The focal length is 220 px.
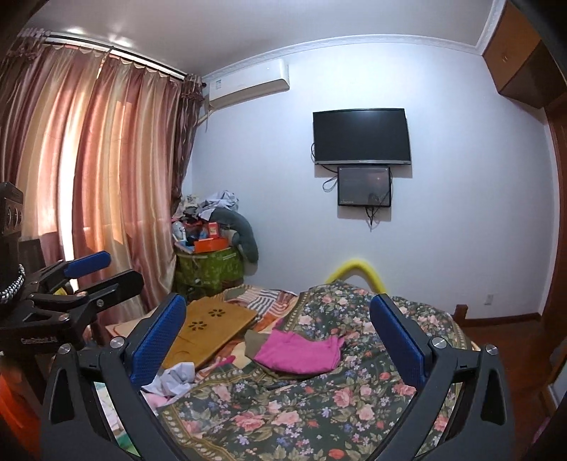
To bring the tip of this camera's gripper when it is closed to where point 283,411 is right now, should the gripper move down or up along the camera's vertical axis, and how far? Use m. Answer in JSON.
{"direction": "down", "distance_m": 0.338}

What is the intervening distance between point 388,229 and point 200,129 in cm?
211.6

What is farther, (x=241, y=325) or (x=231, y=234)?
(x=231, y=234)

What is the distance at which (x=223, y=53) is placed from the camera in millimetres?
1546

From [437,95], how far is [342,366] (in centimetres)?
193.7

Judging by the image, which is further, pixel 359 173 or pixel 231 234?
pixel 231 234

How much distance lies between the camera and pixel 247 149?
6.217ft

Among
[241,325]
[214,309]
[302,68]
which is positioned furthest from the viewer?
[302,68]

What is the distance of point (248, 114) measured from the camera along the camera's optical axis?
1849mm

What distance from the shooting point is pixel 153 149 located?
1.62 meters

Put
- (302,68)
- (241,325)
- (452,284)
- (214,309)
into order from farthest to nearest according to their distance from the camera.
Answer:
(302,68)
(452,284)
(214,309)
(241,325)

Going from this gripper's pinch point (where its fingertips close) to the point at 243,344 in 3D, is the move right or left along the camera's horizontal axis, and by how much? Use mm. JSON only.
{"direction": "left", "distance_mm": 116}

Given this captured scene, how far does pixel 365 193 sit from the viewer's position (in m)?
1.45

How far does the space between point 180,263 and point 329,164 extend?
1455 mm

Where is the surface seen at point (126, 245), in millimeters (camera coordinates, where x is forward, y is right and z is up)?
(1401, -1162, -82)

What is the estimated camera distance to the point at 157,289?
1577 mm

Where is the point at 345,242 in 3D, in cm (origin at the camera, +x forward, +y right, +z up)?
(163.8, 52.3, -5.5)

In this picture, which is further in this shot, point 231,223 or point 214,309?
point 231,223

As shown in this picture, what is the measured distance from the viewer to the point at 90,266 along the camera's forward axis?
6.73 inches

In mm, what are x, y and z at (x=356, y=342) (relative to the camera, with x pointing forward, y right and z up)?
(608, 253, -343)

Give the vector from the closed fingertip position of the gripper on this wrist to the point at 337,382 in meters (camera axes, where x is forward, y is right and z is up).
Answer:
(0.312, 0.147, -0.329)

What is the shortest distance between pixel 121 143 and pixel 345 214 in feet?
6.25

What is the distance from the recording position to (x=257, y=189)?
1900mm

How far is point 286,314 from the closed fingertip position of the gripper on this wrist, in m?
0.81

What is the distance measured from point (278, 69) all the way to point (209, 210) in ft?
4.56

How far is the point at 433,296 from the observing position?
4.508ft

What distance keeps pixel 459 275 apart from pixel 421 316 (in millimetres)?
1088
